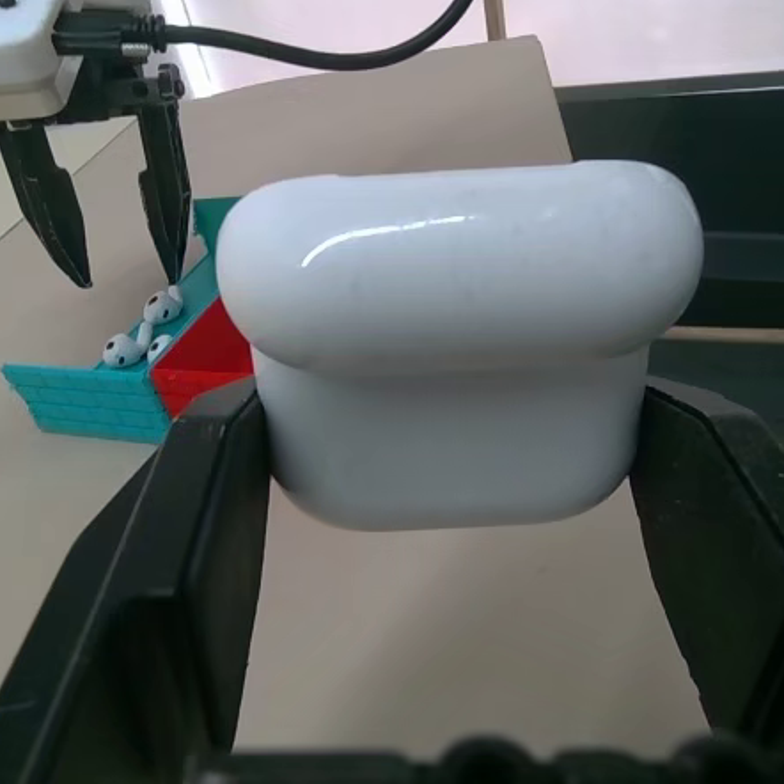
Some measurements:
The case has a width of 46 mm.
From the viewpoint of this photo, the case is 73 mm away.
